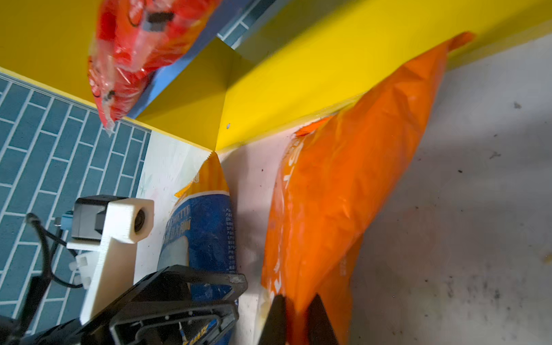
Estimate the camera's range to the surface at x=241, y=170. In cm, please. Roughly is fine.
35 cm.
Estimate the camera's range to the surface at x=421, y=27. In cm, please. Roughly is fine.
18 cm.
Estimate the camera's range to the surface at x=363, y=330. In cm, please. Roughly is fine.
17 cm.
